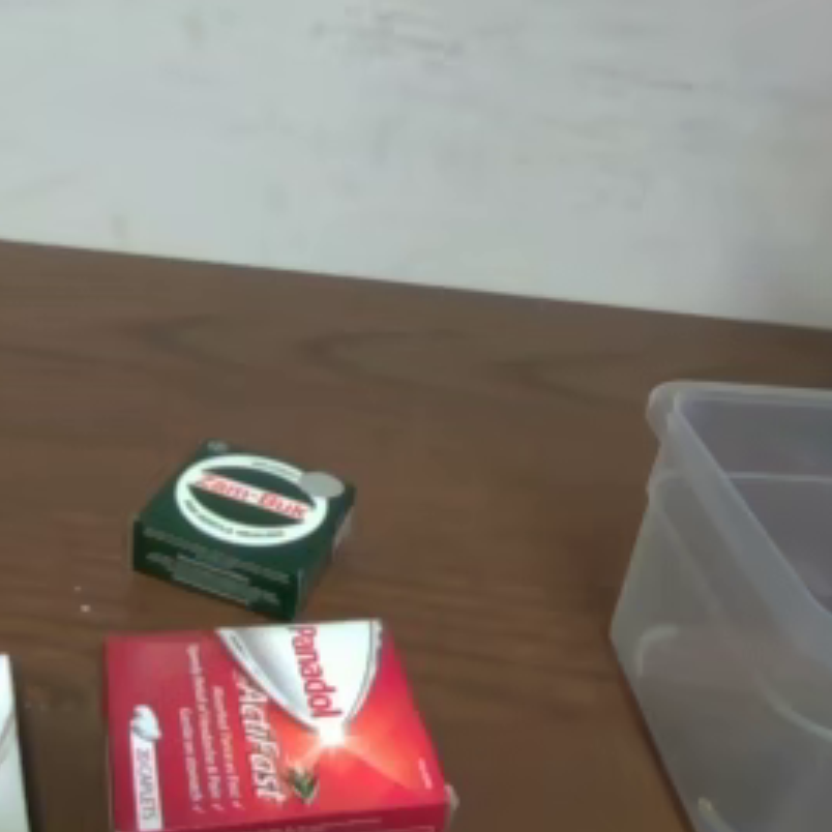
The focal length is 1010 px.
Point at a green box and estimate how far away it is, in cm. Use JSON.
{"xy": [243, 523], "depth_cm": 36.0}
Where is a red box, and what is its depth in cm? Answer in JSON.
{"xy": [277, 786], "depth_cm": 26.1}
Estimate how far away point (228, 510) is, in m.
0.365
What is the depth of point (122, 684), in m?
0.282
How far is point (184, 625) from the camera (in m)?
0.350
